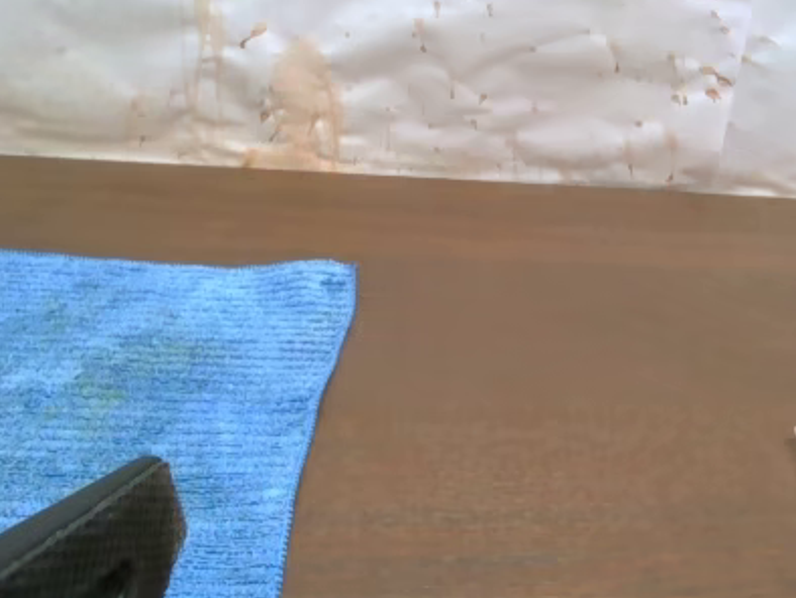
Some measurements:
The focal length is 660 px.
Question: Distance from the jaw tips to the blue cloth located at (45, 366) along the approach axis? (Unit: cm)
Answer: 20.4

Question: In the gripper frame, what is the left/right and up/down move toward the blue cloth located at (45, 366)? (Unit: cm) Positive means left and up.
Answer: [+25.1, -13.9]

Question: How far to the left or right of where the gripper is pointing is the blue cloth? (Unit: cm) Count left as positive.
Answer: +25.1

